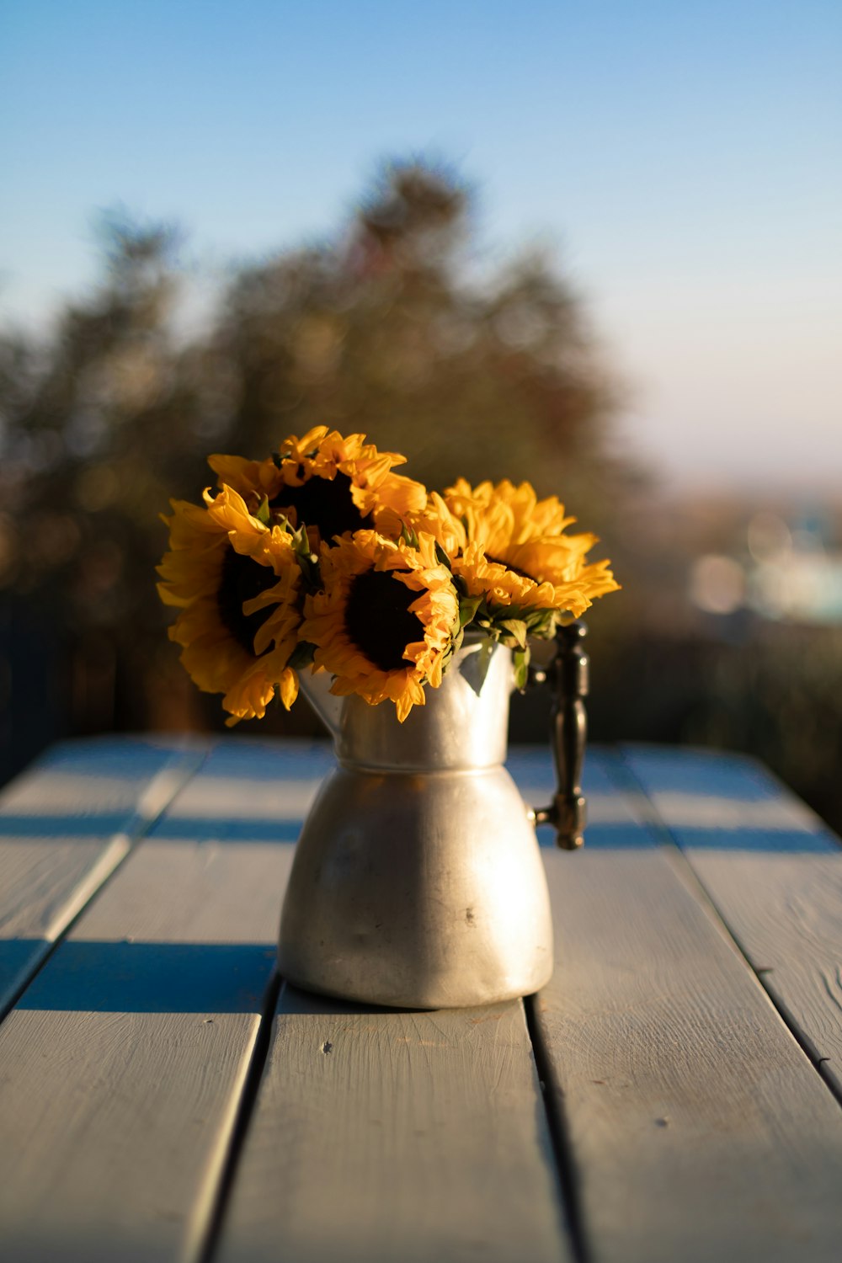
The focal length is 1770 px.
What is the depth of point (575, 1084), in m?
0.896
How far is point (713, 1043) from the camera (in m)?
0.949
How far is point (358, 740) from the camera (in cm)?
99.2
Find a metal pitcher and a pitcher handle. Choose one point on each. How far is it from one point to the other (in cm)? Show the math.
Metal pitcher: pixel (420, 853), depth ≈ 96.8 cm
Pitcher handle: pixel (567, 735), depth ≈ 106.4 cm
Gap in the image plane ≈ 10.6 cm
Depth gap = 106.4 - 96.8 = 9.6 cm
Distance = sqrt(gap in the image plane^2 + depth gap^2) = sqrt(10.6^2 + 9.6^2) = 14.3 cm
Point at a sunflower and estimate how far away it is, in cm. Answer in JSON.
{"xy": [234, 603], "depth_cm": 97.4}
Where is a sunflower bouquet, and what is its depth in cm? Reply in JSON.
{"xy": [363, 573], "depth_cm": 93.1}
